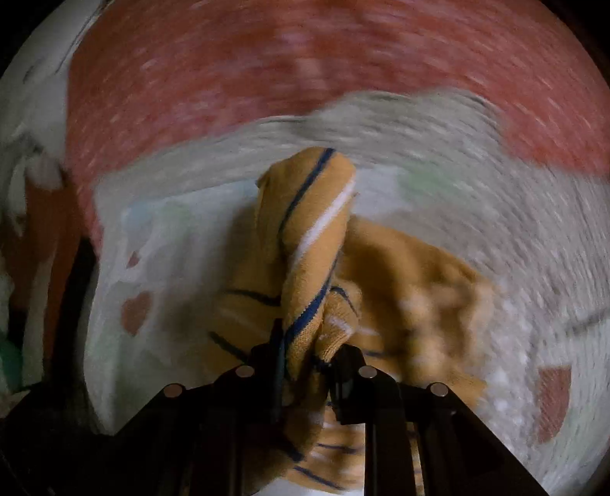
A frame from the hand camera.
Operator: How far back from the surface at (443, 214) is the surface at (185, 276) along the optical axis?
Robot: 8.2 centimeters
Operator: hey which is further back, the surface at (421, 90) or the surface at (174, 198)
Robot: the surface at (174, 198)
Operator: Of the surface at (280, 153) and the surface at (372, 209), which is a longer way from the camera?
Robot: the surface at (280, 153)
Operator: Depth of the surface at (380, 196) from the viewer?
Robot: 29.0 centimeters
